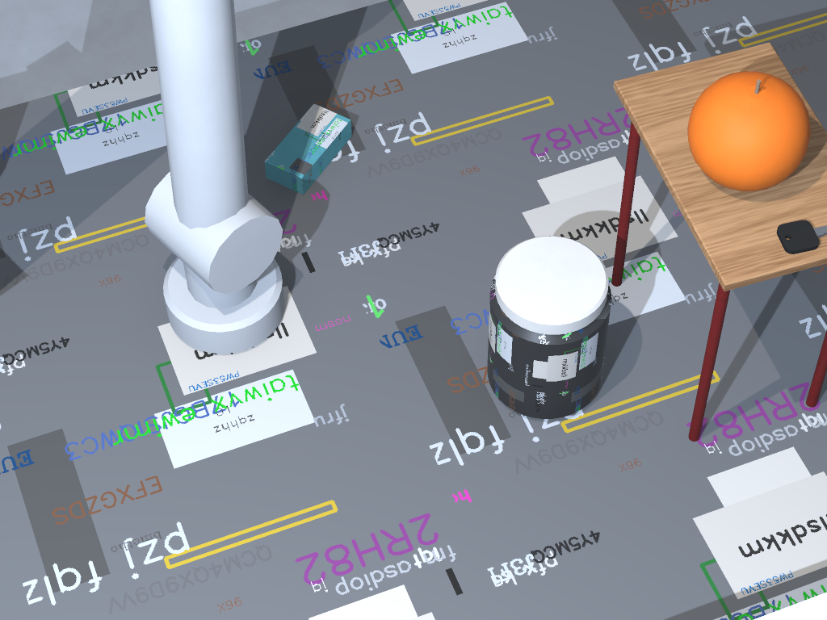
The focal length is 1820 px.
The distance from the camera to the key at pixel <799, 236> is 1.15 meters.
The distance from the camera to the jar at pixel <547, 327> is 1.23 meters.
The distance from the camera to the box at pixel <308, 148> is 1.45 meters.
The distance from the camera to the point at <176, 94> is 1.17 meters.
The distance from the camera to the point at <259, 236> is 1.28 meters.
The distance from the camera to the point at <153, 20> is 1.13 meters.
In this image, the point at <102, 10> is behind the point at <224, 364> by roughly 1.45 meters.
